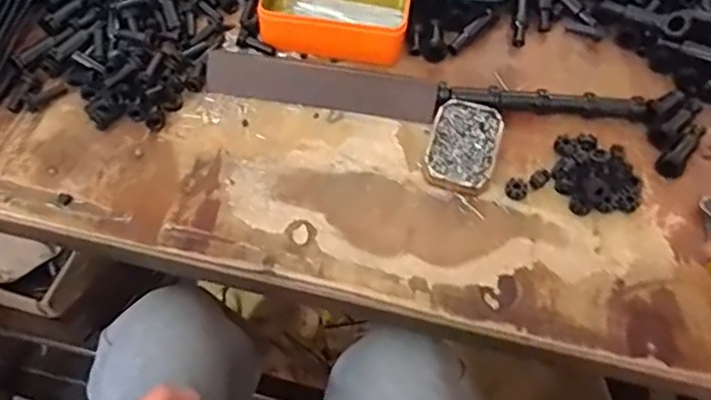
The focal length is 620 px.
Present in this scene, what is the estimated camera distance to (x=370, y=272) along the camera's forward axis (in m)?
0.503

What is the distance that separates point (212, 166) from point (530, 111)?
11.89 inches

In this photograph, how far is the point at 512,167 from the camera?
0.563 m

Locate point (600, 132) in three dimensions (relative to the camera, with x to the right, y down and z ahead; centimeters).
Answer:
(23.2, -6.5, 58.3)

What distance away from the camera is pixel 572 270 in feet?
1.693

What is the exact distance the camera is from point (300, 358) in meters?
1.182

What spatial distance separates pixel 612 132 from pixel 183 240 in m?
0.404

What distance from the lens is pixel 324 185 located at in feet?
1.789

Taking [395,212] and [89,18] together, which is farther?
[89,18]

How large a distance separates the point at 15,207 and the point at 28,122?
0.294 ft

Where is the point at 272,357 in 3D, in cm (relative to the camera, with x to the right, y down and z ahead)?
(-15.8, 30.1, 118.8)

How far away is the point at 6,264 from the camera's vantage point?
1.008 m

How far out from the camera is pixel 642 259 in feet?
1.690

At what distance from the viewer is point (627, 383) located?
1.117m

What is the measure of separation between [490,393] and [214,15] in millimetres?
851

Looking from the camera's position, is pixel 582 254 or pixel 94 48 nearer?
pixel 582 254

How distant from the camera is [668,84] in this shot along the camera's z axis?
60.5cm

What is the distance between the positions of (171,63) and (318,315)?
0.719m

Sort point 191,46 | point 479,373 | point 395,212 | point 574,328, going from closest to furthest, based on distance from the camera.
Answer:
1. point 574,328
2. point 395,212
3. point 191,46
4. point 479,373

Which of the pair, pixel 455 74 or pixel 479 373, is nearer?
pixel 455 74

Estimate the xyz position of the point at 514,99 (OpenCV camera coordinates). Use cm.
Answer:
(14.9, -9.5, 57.4)

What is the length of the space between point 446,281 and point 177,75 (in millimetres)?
314

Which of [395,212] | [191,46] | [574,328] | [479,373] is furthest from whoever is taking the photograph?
[479,373]
